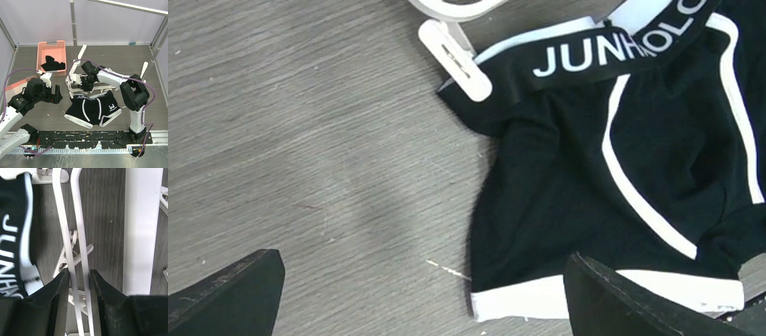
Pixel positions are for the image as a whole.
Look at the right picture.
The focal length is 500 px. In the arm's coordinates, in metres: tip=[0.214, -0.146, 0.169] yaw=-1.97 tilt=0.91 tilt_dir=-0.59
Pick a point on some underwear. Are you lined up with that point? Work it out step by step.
Underwear: pixel (564, 190)
Going straight down, the gripper lands at: (363, 237)
Error right in the picture ≈ 0.127 m
Error up in the picture ≈ 0.029 m
Picture right, in the arm's axes = (cos(yaw), sin(yaw)) = (cos(-1.97), sin(-1.97)) = (-0.389, -0.921)
Picture up, in the arm's axes = (-sin(yaw), cos(yaw)) = (0.921, -0.389)
Move = error right · picture right + error up · picture up = 0.127 · (-0.389, -0.921) + 0.029 · (0.921, -0.389) = (-0.023, -0.128) m
Goal = tip + move = (0.214, -0.146) + (-0.023, -0.128) = (0.191, -0.274) m
Distance to move = √((-0.023)² + (-0.128)²) = 0.130 m
Lined up (within 0.02 m)? 0.130 ≥ 0.02, so no
